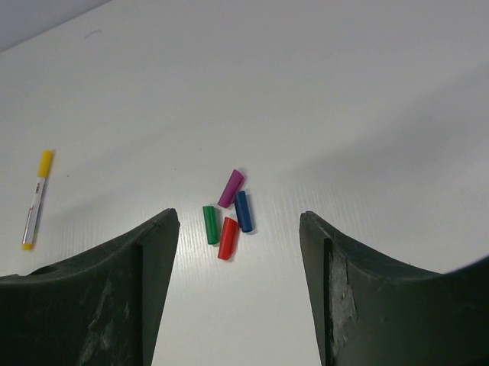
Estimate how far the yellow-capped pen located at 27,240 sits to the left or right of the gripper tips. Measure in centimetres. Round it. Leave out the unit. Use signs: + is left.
+28
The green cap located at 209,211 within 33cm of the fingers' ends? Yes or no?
Yes
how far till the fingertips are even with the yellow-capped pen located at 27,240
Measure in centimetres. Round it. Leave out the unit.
10
